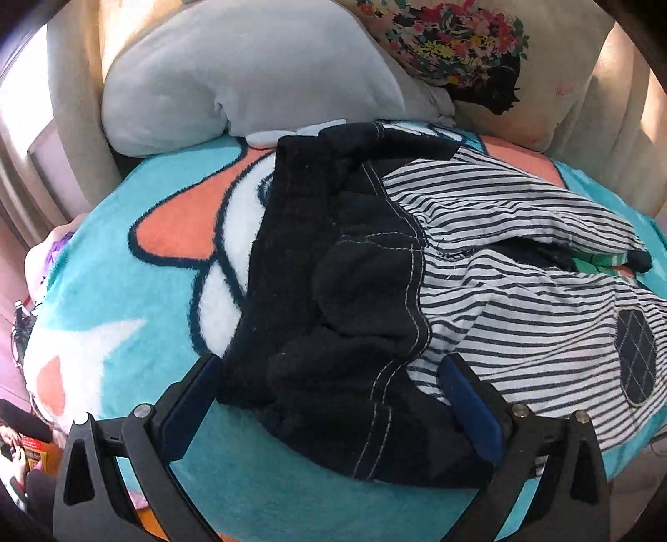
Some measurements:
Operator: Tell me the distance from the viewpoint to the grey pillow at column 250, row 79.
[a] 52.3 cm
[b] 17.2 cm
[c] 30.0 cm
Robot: [b]
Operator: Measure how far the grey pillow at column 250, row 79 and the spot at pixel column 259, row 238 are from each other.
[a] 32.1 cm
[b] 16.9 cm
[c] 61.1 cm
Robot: [b]
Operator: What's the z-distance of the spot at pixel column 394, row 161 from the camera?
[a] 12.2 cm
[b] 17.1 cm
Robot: [b]
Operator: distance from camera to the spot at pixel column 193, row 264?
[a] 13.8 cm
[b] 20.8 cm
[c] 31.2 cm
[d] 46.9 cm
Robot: [a]
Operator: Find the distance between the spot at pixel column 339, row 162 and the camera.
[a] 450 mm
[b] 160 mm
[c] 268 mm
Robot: [b]
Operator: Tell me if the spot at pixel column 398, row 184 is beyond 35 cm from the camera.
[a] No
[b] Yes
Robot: [a]
